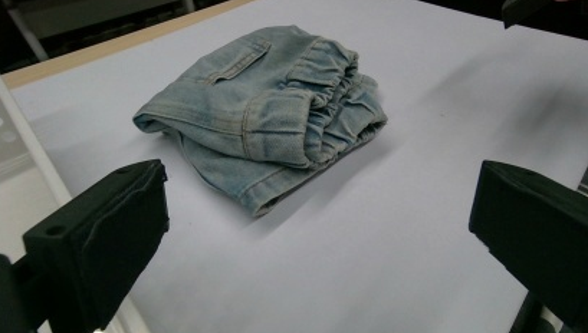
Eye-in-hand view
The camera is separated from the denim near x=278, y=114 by 8.6 inches.
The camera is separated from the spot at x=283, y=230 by 8.8 inches.
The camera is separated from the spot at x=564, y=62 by 15.1 inches.
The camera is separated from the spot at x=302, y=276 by 7.8 inches.
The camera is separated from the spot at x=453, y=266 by 8.0 inches.
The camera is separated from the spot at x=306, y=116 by 8.5 inches.
